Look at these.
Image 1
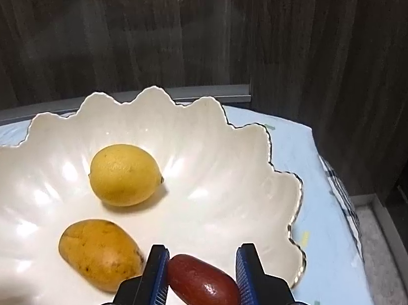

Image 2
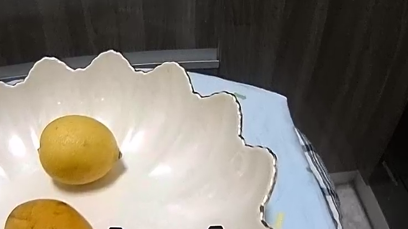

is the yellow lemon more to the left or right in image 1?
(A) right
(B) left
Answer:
(B)
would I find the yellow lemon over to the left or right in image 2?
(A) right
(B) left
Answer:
(B)
